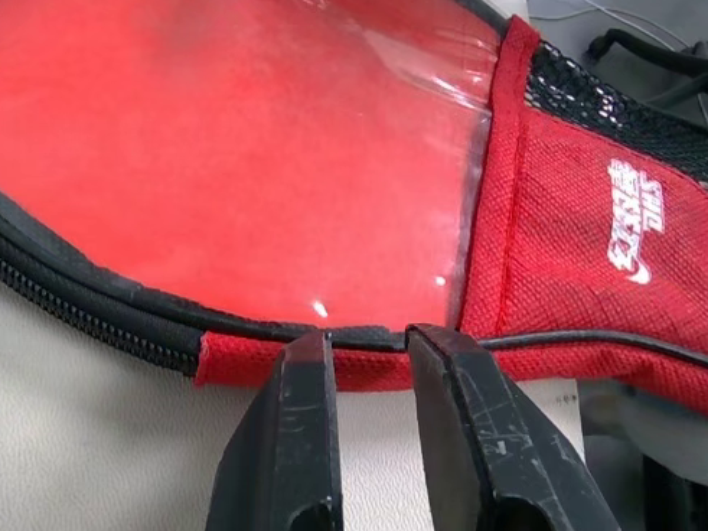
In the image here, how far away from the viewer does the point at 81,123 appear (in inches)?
5.25

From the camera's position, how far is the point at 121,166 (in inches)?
5.13

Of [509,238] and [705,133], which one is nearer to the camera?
[509,238]

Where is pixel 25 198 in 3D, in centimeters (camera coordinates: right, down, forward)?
(-7.2, -1.5, 11.8)

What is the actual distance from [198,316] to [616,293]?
103 millimetres

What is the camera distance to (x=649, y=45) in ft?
4.295

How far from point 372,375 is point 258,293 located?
31 mm

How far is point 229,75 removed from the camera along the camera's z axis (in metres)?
0.158

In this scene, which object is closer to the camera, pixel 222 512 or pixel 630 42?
pixel 222 512

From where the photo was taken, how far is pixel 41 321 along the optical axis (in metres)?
0.119

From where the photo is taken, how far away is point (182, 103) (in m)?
0.147

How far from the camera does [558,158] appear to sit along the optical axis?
0.169 metres

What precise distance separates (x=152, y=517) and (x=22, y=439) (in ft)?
0.101

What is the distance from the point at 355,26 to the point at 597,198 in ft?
0.309

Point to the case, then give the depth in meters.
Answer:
(287, 150), 0.149 meters

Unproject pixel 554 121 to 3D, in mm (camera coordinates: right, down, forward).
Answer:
(62, -44, 180)

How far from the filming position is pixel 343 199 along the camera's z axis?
0.479 feet

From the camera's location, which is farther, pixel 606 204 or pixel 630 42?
pixel 630 42
